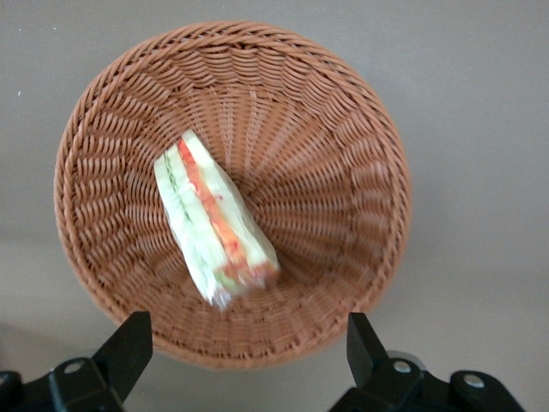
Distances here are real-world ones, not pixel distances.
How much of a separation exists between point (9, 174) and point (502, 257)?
500mm

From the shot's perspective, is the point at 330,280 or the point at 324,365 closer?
the point at 330,280

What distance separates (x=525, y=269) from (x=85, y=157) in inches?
16.87

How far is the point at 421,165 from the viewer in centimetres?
31.4

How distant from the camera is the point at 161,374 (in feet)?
1.25

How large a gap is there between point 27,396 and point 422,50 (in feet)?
1.11

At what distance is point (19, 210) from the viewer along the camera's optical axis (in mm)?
339

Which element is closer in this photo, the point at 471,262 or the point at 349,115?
the point at 349,115

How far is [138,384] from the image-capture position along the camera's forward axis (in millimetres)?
385

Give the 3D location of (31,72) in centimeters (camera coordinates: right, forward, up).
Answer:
(-22.7, 30.6, 12.8)

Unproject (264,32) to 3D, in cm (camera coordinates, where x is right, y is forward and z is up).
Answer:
(-0.9, 24.2, 13.0)

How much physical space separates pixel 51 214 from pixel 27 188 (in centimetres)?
3.4

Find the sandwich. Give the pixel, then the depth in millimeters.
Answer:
(213, 219), 231 millimeters

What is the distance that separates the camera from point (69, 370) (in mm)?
101

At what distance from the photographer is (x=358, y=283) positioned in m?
0.30

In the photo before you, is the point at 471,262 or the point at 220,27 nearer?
the point at 220,27

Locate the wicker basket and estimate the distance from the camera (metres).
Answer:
(343, 172), 0.309 metres

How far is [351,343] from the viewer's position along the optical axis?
0.450ft

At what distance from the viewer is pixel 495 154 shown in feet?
1.01
